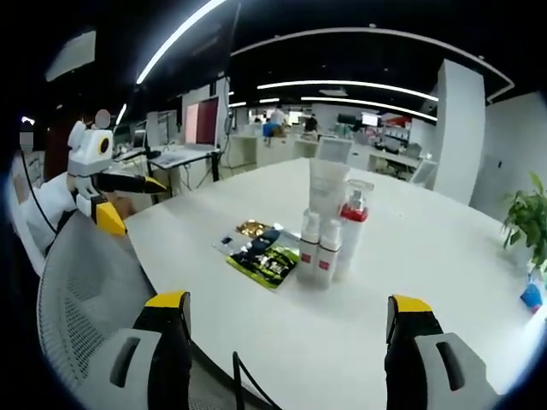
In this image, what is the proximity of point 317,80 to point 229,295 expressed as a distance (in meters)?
5.31

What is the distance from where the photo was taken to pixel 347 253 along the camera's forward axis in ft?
0.86

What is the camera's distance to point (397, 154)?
258.0cm

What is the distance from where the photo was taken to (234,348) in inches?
6.80

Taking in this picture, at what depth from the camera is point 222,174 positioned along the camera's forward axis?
130.88 inches

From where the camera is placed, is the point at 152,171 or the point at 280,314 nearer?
the point at 280,314

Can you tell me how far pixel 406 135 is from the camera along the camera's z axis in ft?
13.85

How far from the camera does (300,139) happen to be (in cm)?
269.7

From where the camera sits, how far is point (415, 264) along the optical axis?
310mm

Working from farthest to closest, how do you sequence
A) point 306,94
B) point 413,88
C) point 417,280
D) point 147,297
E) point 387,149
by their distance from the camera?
point 306,94
point 413,88
point 387,149
point 417,280
point 147,297

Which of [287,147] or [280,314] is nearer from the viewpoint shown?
[280,314]

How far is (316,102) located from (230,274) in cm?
598.2

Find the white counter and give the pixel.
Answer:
(444, 282)

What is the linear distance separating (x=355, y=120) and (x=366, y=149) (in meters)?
2.95

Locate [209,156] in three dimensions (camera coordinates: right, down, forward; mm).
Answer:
(-312, -235, 685)

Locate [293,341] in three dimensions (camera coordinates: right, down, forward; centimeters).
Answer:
(1.2, 16.5, 19.0)

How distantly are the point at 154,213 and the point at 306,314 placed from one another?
53.3cm

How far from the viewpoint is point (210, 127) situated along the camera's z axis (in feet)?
2.21
